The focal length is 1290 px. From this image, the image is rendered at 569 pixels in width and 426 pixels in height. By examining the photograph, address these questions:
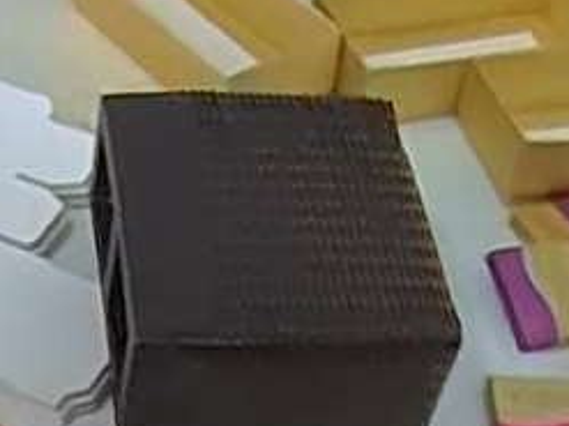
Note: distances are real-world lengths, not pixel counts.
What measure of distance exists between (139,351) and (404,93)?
19.5 cm

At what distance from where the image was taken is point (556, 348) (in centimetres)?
43.1

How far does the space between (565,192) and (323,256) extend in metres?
0.14

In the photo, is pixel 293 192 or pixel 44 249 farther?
pixel 44 249

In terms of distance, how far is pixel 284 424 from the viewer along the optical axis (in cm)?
38.2

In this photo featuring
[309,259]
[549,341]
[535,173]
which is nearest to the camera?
[309,259]

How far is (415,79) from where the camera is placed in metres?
0.50

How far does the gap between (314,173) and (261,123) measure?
0.03 meters

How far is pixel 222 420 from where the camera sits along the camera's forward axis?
14.82 inches

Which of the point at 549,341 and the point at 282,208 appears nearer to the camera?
the point at 282,208

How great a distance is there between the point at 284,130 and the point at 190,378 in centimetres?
9.5

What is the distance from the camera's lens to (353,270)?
0.38 metres

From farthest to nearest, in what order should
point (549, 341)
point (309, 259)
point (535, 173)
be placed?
1. point (535, 173)
2. point (549, 341)
3. point (309, 259)

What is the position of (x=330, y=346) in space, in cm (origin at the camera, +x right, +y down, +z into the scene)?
(1.3, 3.8, 36.2)

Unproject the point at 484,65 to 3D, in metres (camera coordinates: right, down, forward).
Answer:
(0.079, -0.058, 0.510)

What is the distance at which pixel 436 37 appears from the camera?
55.7 cm

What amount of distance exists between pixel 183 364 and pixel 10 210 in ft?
0.40

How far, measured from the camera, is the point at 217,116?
0.42 m

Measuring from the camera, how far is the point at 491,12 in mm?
556

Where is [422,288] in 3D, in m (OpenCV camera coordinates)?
(0.040, 0.022, 0.377)

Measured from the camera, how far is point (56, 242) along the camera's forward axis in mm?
444

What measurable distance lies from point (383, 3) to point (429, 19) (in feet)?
0.08
